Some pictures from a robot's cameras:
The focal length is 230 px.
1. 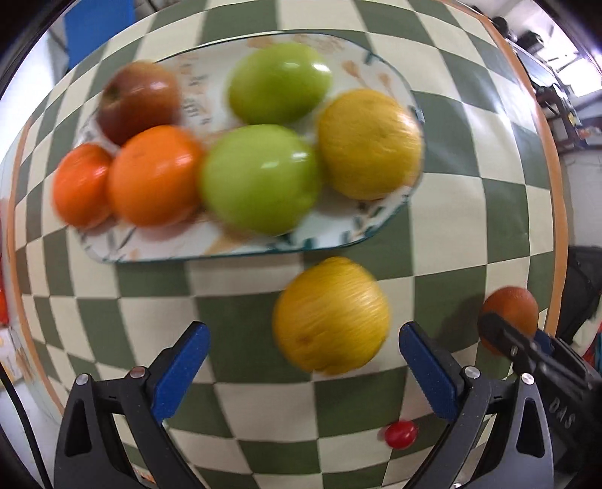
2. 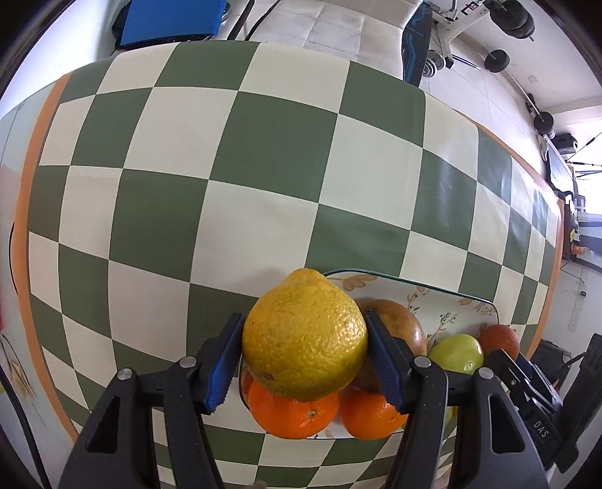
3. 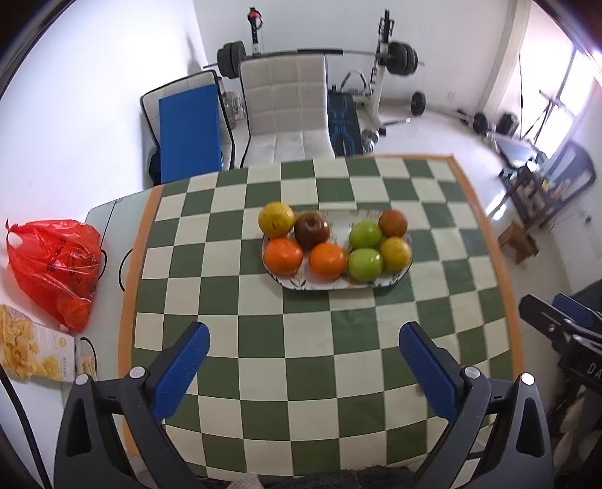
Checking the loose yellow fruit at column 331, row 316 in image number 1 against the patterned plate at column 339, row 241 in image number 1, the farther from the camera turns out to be the patterned plate.
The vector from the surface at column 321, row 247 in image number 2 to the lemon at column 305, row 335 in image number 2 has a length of 90 mm.
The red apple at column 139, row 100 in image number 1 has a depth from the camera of 82 mm.
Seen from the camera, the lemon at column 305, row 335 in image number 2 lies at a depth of 80 mm.
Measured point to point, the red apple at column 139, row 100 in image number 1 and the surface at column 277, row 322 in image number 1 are 147 mm apart.
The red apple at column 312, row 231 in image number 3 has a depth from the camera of 374 mm.
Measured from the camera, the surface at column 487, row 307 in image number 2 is 170 mm away.
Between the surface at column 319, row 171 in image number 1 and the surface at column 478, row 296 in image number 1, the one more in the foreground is the surface at column 319, row 171 in image number 1.
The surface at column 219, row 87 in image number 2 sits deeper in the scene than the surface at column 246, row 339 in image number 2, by 46 mm.
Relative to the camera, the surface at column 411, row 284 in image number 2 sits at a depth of 148 mm.
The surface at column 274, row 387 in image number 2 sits 80 mm from the camera.
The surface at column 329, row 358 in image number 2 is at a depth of 80 mm.
